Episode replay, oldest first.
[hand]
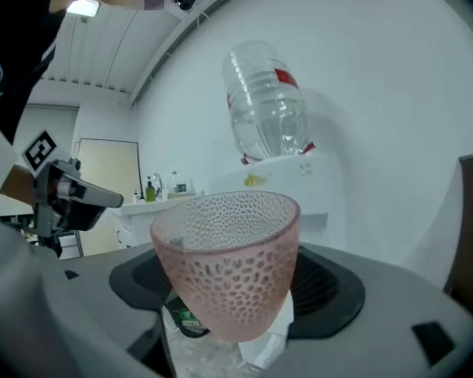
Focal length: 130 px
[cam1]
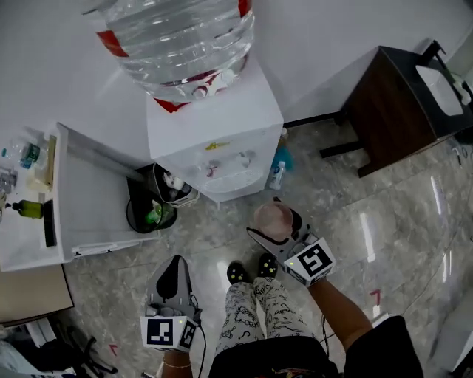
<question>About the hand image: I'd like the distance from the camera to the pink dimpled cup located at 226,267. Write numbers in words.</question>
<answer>five centimetres</answer>
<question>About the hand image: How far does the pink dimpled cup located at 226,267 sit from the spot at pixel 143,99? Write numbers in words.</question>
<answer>two hundred sixty-nine centimetres</answer>
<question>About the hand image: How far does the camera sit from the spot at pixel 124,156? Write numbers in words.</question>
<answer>one hundred fifty-seven centimetres</answer>
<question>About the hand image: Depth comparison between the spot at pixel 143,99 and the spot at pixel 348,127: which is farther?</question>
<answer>the spot at pixel 143,99</answer>
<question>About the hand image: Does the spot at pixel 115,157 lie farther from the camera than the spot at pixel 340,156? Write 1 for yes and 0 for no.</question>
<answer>1</answer>
